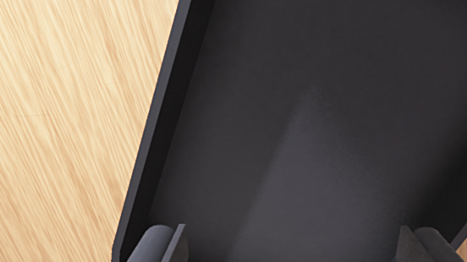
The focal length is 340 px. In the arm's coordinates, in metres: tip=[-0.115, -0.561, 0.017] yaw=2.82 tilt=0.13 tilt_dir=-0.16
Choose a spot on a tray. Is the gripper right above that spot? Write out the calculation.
Tray: pixel (330, 142)
Going straight down, the gripper lands at: (301, 149)
Gap right in the image ≈ 0.018 m
Gap up in the image ≈ 0.006 m
Image right, in the arm's axes = (cos(yaw), sin(yaw)) = (cos(2.82), sin(2.82)) = (-0.949, 0.316)
Image up, in the arm's axes = (-sin(yaw), cos(yaw)) = (-0.316, -0.949)
Move = gap right · image right + gap up · image up = 0.018 · (-0.949, 0.316) + 0.006 · (-0.316, -0.949) = (-0.019, 0.000) m
Goal = tip + move = (-0.115, -0.561) + (-0.019, 0.000) = (-0.134, -0.561) m
Distance to move = √((-0.019)² + 0.000²) = 0.019 m
Lined up (within 0.02 m)? 0.019 < 0.02, so yes
